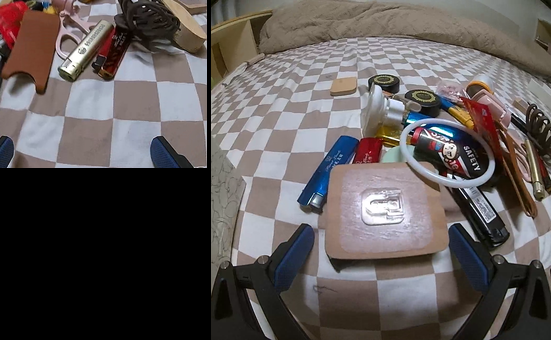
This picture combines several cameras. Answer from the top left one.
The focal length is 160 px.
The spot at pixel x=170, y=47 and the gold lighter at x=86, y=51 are 9 centimeters apart.
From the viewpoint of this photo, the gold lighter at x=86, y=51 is 16 centimeters away.
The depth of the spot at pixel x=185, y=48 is 16 centimeters.
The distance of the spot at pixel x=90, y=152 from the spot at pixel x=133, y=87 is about 7 centimeters.
